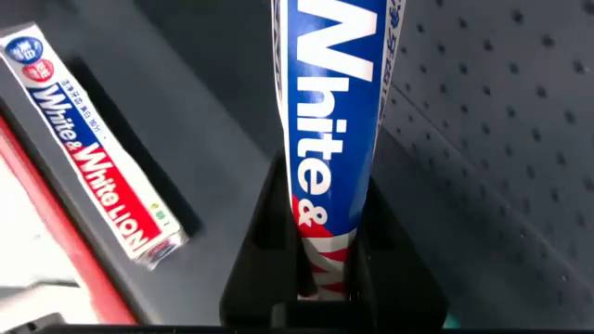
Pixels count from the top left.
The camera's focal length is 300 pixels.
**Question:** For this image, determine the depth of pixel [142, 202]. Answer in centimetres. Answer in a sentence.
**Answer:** The depth at pixel [142, 202] is 21.2 cm.

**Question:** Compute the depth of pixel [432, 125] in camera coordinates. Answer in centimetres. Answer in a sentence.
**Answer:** Along the camera's viewing axis, pixel [432, 125] is 29.6 cm out.

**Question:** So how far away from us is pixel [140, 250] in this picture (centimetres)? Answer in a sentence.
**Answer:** The estimated depth of pixel [140, 250] from the camera is 19.9 cm.

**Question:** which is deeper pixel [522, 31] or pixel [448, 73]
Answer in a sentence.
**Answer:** Checking pixel [522, 31] against pixel [448, 73], the farther from the camera turns out to be pixel [448, 73].

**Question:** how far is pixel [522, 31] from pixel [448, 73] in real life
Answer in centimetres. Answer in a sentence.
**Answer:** As the crow flies, pixel [448, 73] to pixel [522, 31] is 6.2 cm.

